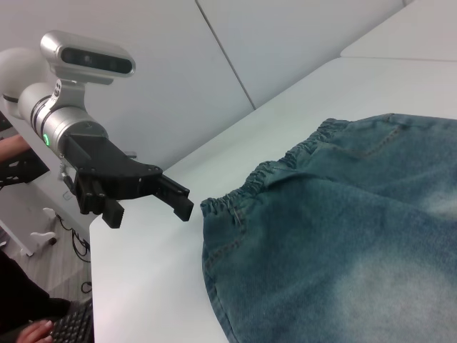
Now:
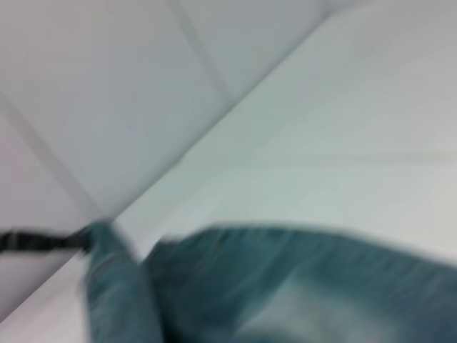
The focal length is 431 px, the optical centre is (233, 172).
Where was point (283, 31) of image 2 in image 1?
out of view
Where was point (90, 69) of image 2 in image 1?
out of view
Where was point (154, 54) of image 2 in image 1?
out of view
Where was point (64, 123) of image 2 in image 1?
[230, 0]
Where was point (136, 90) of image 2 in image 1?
out of view
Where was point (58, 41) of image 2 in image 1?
out of view
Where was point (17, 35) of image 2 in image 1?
out of view
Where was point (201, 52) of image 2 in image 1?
out of view
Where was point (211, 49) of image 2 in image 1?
out of view
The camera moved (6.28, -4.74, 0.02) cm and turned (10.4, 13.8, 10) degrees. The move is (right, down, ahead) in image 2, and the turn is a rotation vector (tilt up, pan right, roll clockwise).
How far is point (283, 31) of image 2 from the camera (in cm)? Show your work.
Match in image 1: out of view, so can't triangulate
Depth ~ 88.1 cm
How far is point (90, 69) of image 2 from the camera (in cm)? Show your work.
Match in image 1: out of view, so can't triangulate
Depth ~ 70.6 cm
